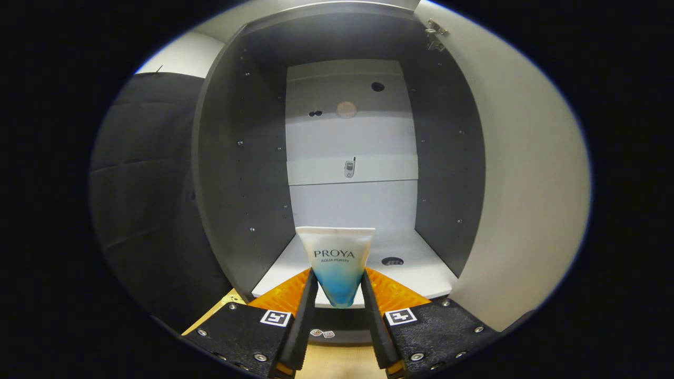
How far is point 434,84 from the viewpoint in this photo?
0.721 feet

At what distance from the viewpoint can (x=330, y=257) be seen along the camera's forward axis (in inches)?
4.33

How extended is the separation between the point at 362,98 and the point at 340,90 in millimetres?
66

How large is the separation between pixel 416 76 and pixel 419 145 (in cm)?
20.5

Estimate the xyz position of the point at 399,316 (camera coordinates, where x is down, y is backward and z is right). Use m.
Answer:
(0.067, -0.061, 0.029)

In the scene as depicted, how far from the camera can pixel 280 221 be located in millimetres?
381

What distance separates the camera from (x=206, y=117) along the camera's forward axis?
144mm

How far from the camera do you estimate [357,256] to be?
0.363 feet

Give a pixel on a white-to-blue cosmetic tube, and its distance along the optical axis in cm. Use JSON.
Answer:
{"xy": [337, 263], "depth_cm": 11.1}

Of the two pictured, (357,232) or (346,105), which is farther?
(346,105)

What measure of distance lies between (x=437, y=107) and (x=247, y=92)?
0.350 m

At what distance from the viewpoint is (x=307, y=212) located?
1.500ft

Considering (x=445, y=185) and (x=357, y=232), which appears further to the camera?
(x=445, y=185)

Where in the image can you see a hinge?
(435, 30)

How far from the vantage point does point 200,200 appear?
15.2cm

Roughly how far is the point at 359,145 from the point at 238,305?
1.398 feet

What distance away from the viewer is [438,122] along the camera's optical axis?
0.848 feet

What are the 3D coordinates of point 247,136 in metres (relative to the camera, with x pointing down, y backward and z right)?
(-0.118, -0.250, -0.161)

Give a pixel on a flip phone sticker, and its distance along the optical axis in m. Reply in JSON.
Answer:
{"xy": [349, 168], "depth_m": 0.427}

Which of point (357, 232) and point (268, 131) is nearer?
point (357, 232)
